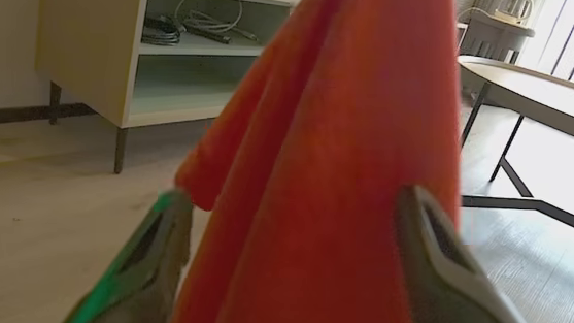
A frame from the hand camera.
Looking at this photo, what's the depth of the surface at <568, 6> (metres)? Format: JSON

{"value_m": 3.41}

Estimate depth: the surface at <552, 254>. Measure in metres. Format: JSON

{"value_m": 1.54}

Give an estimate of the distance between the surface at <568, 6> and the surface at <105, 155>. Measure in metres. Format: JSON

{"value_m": 3.36}

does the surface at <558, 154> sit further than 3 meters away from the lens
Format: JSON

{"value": false}

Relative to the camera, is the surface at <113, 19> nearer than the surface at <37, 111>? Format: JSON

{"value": true}

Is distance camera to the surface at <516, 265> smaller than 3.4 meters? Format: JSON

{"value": true}

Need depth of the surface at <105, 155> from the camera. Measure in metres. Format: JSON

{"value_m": 1.33}

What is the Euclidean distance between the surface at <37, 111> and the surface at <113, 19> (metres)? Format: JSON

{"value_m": 0.47}

